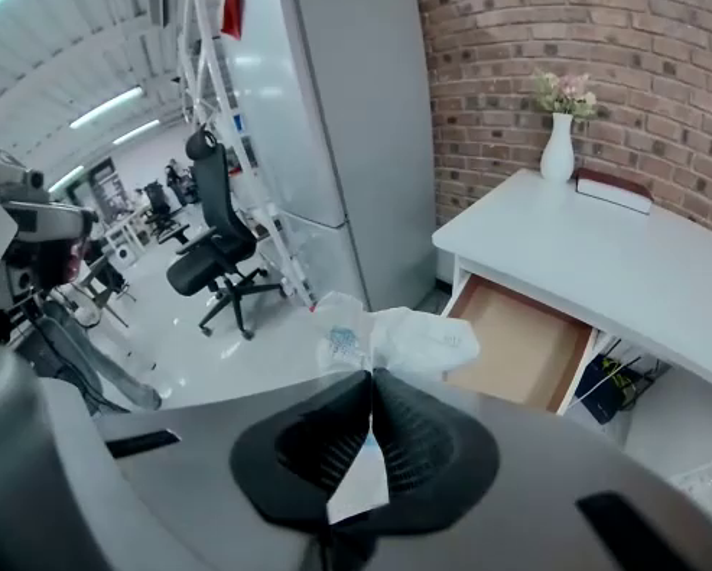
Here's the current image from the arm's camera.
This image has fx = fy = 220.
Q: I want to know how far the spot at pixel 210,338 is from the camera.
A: roughly 1430 millimetres
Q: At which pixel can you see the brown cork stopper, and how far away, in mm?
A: not in frame
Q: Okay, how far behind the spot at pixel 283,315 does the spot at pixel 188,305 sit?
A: roughly 331 millimetres
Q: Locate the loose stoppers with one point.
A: can't see any loose stoppers
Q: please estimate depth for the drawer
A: roughly 430 millimetres
